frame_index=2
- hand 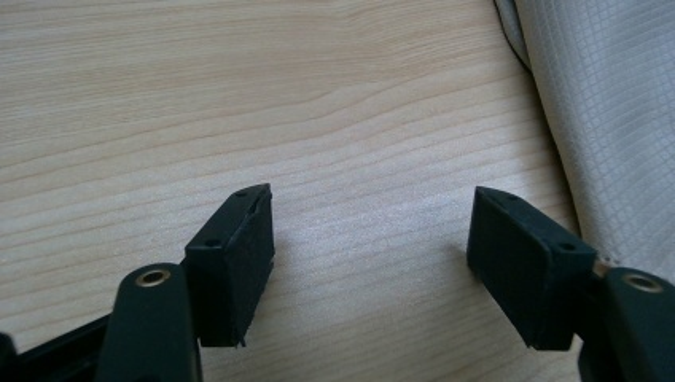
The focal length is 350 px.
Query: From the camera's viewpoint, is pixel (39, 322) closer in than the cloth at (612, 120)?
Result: Yes
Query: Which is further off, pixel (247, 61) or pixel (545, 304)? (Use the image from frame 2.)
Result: Pixel (247, 61)
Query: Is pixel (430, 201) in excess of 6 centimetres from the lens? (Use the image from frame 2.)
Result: Yes
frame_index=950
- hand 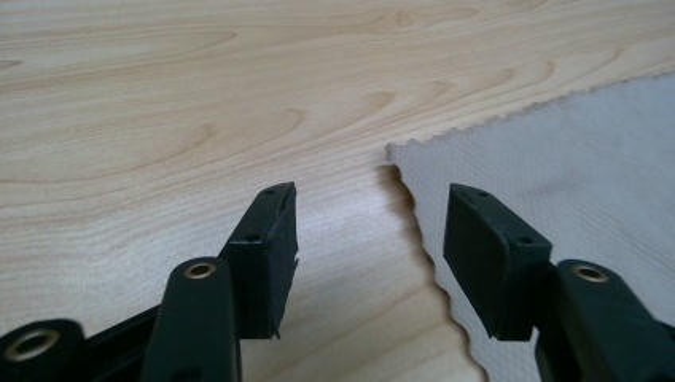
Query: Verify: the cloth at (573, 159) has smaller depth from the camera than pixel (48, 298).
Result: No
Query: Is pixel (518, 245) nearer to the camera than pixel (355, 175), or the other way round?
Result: Pixel (518, 245)
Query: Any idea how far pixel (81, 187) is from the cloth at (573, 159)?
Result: 22.9 centimetres
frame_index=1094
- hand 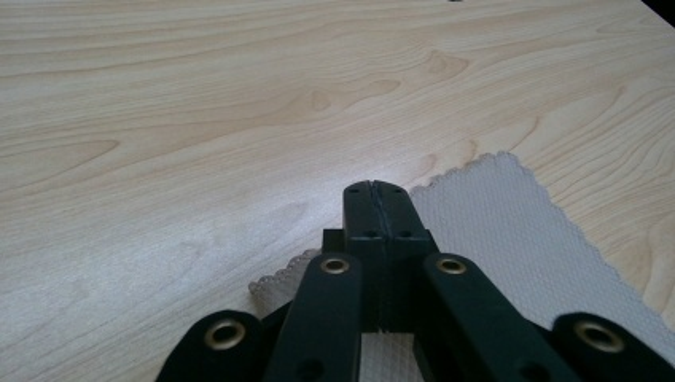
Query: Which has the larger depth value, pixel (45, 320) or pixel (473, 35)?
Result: Pixel (473, 35)
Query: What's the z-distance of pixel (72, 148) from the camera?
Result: 15.4 centimetres
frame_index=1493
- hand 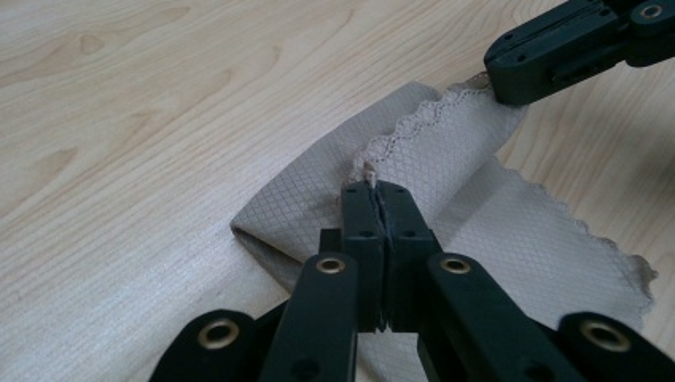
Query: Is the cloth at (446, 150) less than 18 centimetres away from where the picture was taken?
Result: Yes
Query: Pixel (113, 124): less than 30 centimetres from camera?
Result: Yes
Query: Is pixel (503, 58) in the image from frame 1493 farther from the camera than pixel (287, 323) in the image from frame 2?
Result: Yes
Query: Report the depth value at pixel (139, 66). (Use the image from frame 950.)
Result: 16.8 centimetres
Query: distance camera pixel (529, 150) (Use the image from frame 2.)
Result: 12.8 centimetres
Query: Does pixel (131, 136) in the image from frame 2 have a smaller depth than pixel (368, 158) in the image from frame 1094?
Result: Yes
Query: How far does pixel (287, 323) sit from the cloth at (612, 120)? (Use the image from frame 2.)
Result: 14.2 centimetres
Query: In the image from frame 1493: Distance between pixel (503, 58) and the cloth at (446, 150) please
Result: 4.5 centimetres
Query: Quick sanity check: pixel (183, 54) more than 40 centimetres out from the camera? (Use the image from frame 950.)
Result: No
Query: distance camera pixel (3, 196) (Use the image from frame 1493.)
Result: 13.7 centimetres
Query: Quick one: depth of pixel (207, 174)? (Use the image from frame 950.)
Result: 14.5 centimetres
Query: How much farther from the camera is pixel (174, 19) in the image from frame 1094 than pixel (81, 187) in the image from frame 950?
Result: 7.3 centimetres
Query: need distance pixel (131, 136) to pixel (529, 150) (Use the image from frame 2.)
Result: 15.0 centimetres
